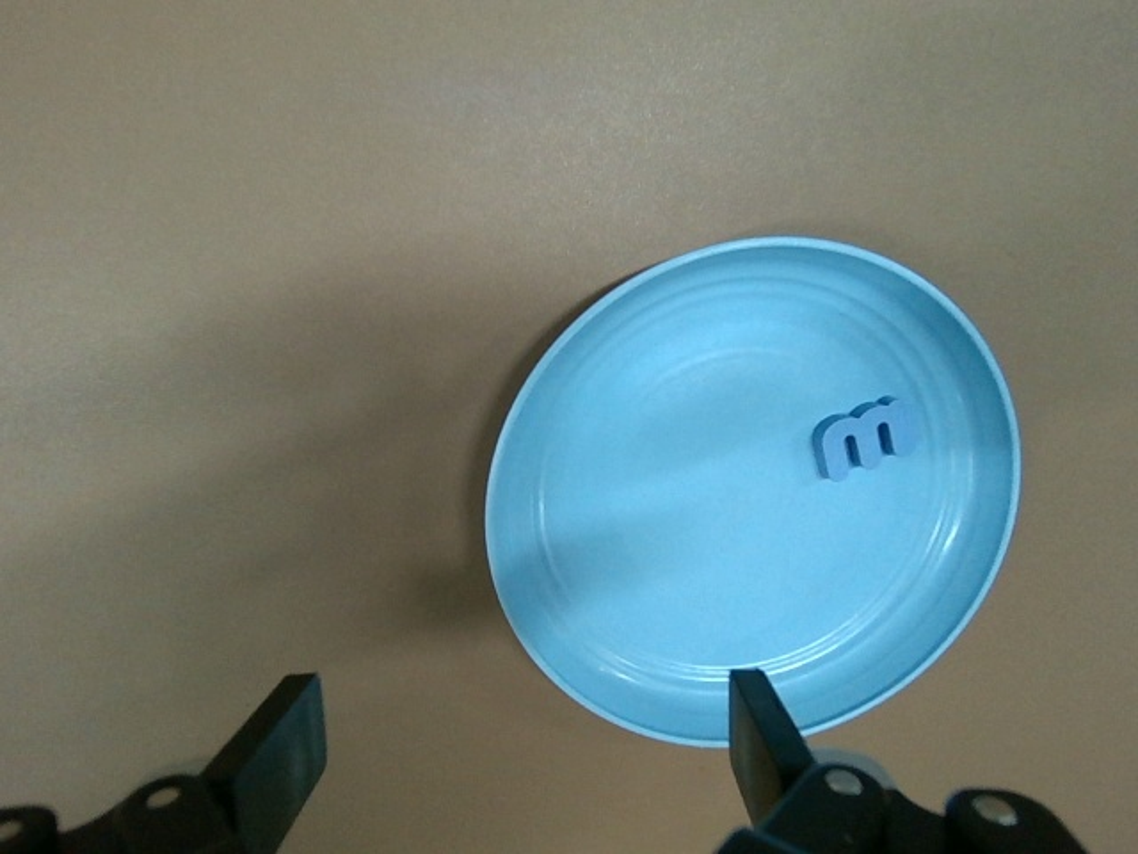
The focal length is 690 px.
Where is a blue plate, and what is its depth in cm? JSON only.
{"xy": [756, 467], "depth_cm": 26.5}
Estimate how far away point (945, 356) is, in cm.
24.8
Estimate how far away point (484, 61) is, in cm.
22.4
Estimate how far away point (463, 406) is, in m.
0.25
